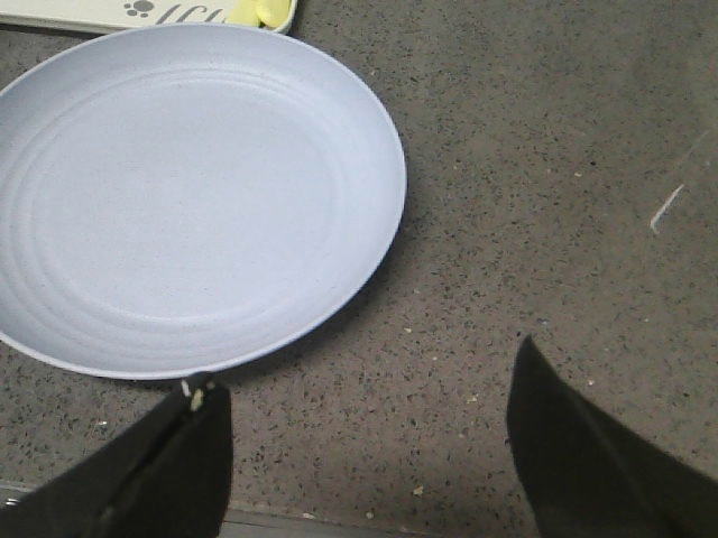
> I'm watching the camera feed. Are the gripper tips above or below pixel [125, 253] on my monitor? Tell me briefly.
In the 2D image, the gripper tips are below pixel [125, 253].
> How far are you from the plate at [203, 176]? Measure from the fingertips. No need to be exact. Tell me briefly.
The separation between the fingertips and the plate at [203, 176] measures 0.23 meters.
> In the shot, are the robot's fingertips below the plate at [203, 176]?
Yes.
